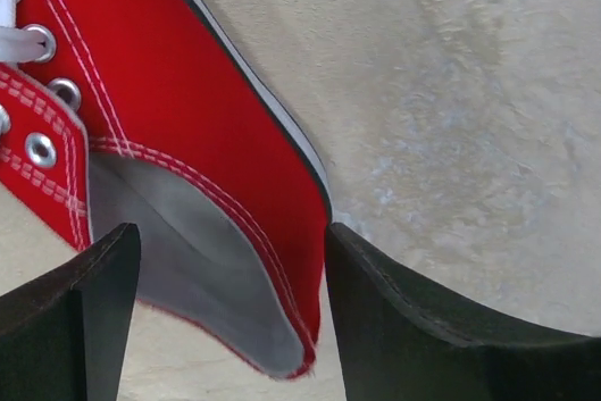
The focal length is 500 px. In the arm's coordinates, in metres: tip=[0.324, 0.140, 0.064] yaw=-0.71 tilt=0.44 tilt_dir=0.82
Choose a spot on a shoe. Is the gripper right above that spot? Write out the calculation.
Shoe: pixel (107, 102)
Spot straight below the gripper: (229, 228)
Error right in the image: about -0.033 m
Error up in the image: about 0.040 m
Image right, in the arm's axes = (cos(yaw), sin(yaw)) = (cos(-0.71), sin(-0.71)) = (0.758, -0.652)
Image up, in the arm's axes = (-sin(yaw), cos(yaw)) = (0.652, 0.758)
Move = error right * image right + error up * image up = -0.033 * (0.758, -0.652) + 0.040 * (0.652, 0.758) = (0.001, 0.052) m
Goal = tip + move = (0.324, 0.140) + (0.001, 0.052) = (0.325, 0.192) m
Length of the move = sqrt(0.001^2 + 0.052^2) = 0.052 m
Lined up (within 0.02 m)? 0.052 >= 0.02, so no
